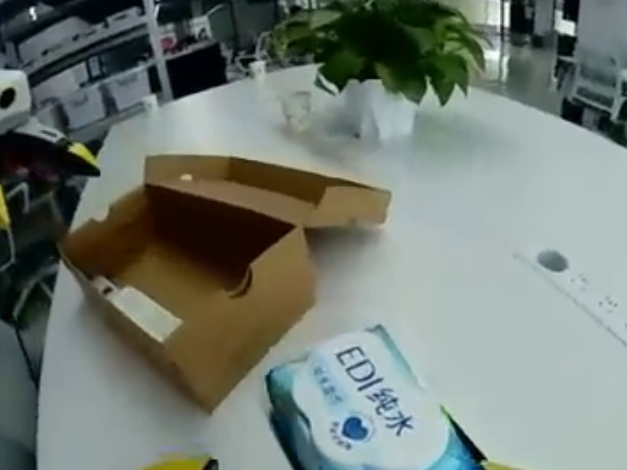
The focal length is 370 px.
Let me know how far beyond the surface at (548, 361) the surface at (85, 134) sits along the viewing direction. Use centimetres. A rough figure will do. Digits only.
169
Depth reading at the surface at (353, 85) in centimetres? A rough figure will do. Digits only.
67
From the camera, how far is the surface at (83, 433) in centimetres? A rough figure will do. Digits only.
27
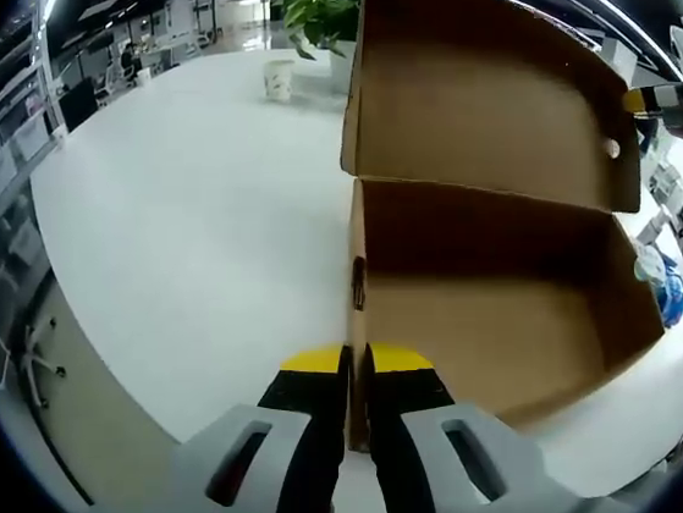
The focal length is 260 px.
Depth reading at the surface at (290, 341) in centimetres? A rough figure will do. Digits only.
19
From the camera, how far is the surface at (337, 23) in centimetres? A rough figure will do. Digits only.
33
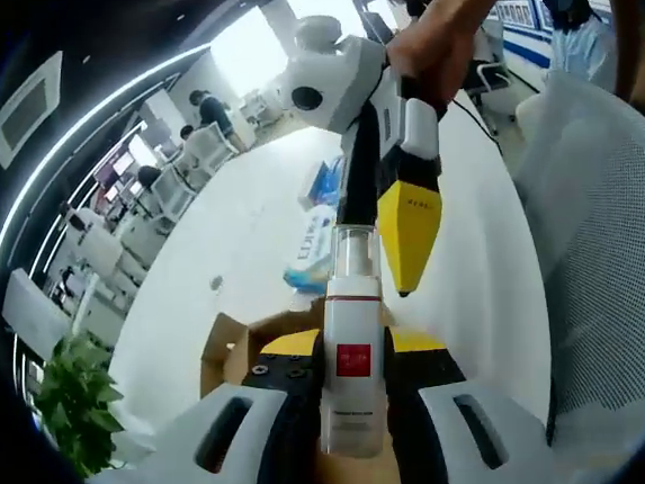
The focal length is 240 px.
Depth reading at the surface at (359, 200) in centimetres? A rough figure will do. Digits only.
17
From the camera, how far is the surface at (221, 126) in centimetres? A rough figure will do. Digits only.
285
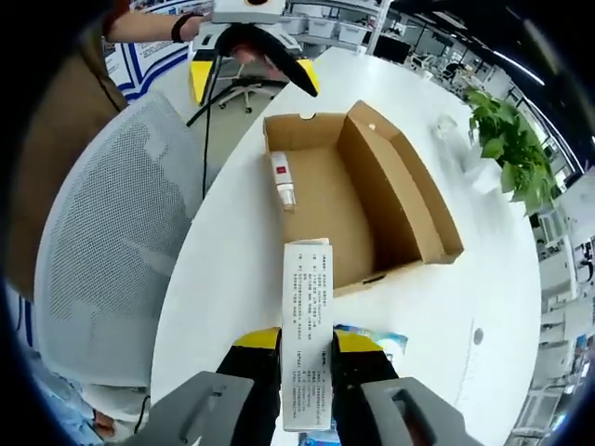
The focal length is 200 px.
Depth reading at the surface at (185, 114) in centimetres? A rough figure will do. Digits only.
125
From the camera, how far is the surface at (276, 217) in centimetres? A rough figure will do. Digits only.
31
